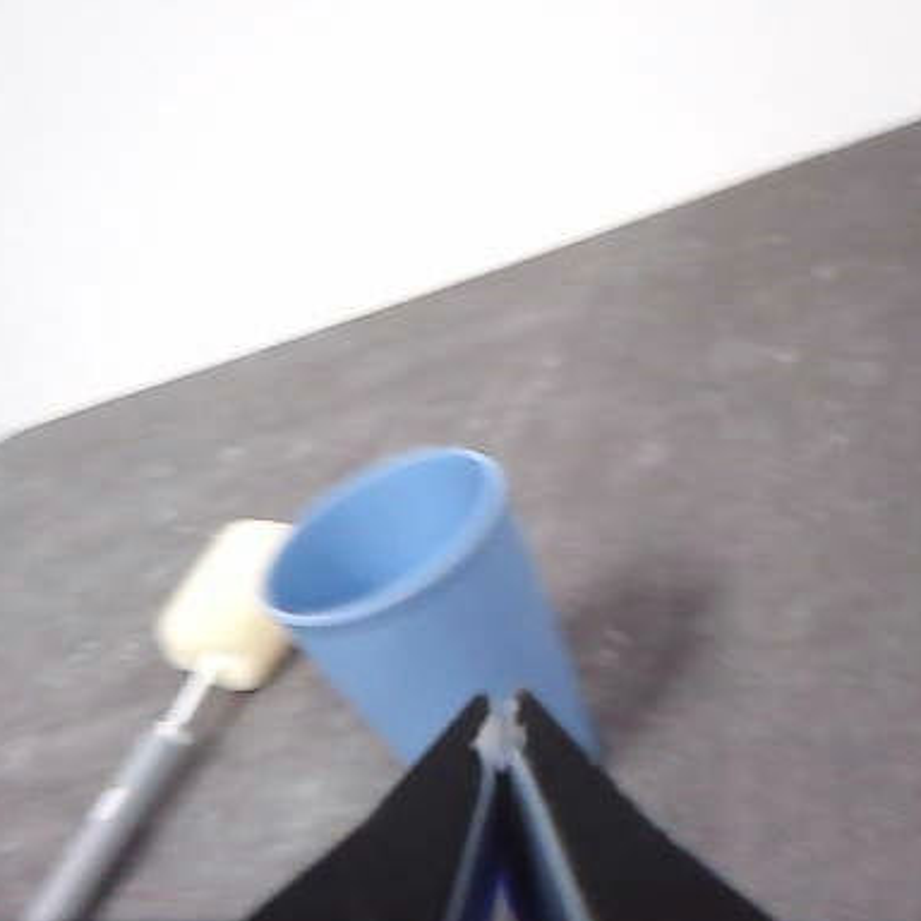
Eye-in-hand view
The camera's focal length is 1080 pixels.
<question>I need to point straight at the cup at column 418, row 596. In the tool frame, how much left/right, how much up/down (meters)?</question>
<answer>0.022 m to the left and 0.054 m down</answer>
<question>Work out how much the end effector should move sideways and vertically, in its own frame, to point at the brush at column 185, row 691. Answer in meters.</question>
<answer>0.140 m to the left and 0.176 m down</answer>
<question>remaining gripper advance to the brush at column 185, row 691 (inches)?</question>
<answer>12.0 in</answer>
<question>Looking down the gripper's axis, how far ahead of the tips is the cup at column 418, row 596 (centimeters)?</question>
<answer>14.8 cm</answer>
